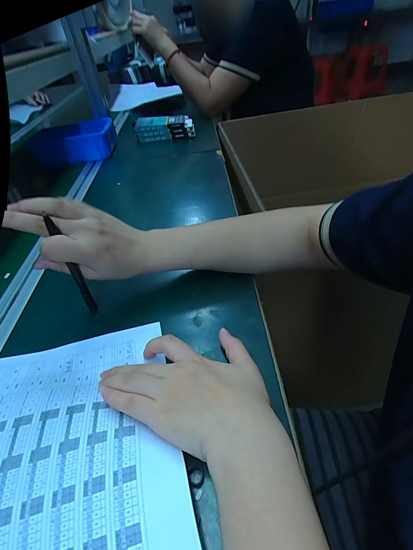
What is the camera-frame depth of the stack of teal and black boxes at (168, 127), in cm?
82.5
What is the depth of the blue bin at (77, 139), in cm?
77.4
